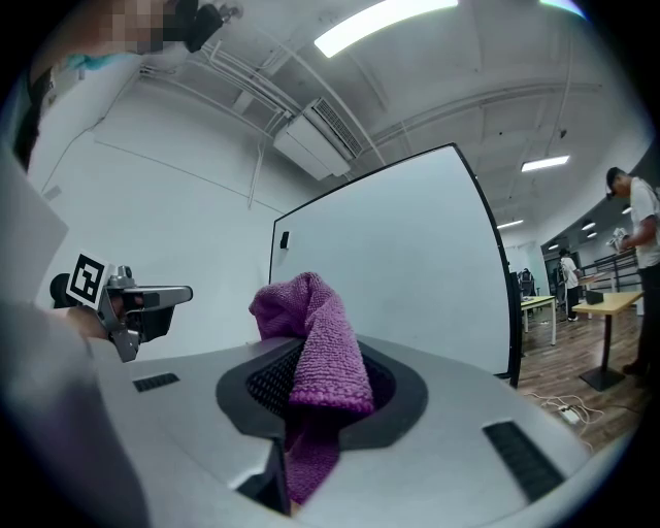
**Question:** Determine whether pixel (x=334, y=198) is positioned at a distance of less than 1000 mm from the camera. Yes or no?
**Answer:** Yes

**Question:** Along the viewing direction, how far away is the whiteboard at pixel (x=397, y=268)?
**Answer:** Around 546 mm

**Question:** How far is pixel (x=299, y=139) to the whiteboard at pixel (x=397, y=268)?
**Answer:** Around 1833 mm

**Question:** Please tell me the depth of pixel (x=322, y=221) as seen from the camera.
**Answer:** Around 834 mm

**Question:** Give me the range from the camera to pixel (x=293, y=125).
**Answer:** Around 1361 mm

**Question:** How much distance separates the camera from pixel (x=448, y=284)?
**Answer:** Around 428 mm

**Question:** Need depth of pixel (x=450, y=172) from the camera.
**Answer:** Around 469 mm

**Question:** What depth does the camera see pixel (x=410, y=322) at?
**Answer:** Around 475 mm

